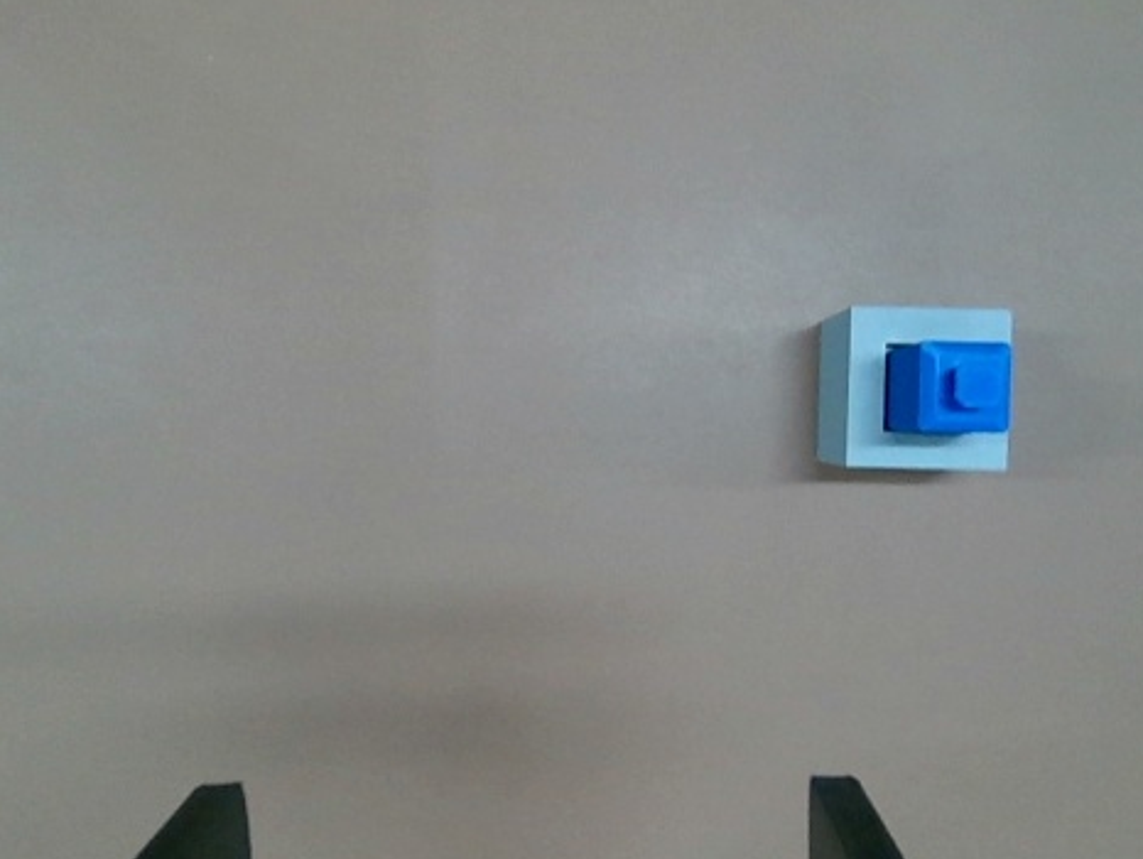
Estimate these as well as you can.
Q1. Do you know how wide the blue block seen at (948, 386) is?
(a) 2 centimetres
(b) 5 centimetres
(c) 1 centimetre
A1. b

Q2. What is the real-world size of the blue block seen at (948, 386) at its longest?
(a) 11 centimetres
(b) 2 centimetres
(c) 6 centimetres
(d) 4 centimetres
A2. c

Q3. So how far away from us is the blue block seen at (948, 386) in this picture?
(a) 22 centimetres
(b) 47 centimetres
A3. b

